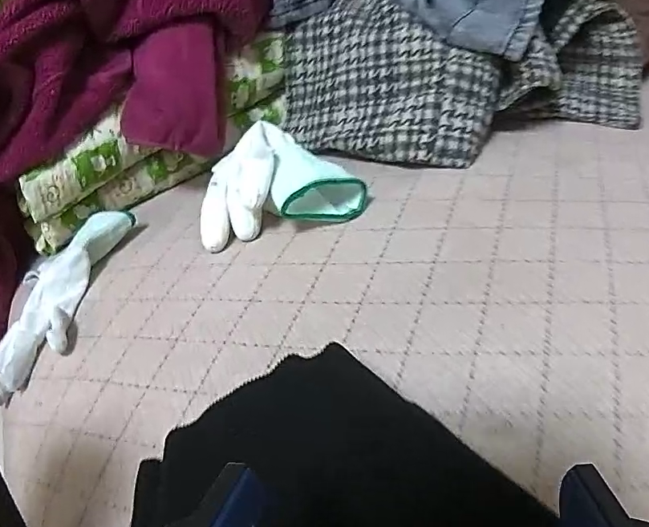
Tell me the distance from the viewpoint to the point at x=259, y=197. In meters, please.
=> 0.323m.
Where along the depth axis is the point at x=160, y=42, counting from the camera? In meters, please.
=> 0.386m.
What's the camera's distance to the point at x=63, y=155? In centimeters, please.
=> 38.6cm.
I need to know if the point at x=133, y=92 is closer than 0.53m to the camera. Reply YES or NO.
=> YES.
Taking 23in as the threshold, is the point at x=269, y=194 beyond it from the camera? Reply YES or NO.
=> NO.
